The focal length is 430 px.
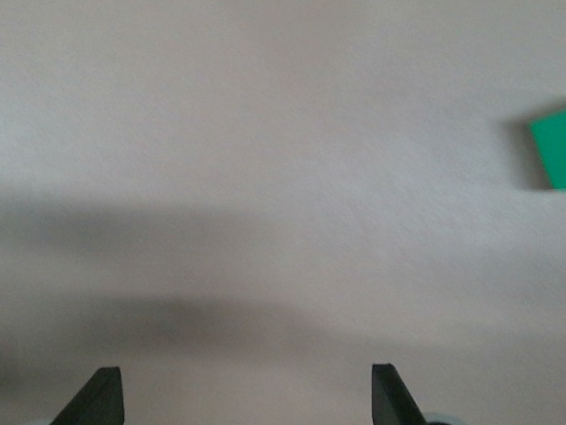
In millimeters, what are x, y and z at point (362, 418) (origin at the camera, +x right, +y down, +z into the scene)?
(54, 140, 286)

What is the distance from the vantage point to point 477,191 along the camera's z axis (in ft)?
0.933

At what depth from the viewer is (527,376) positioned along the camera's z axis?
11.32 inches

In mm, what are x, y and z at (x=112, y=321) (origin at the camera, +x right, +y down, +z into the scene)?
(-115, 73, 283)

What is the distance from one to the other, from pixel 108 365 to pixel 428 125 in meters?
0.269

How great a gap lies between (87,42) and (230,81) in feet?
0.327

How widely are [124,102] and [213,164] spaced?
7.2cm

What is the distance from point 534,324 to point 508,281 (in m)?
0.035

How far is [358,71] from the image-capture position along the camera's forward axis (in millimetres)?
283

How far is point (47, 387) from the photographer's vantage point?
0.283m

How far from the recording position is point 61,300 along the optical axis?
0.282 metres

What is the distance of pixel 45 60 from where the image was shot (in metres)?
0.279

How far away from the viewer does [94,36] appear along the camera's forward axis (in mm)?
280

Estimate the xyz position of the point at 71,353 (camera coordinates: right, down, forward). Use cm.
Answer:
(-14.3, 9.5, 28.3)

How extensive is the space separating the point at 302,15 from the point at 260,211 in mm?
132

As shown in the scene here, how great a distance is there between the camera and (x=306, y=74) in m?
0.282

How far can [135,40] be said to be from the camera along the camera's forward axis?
0.920 ft
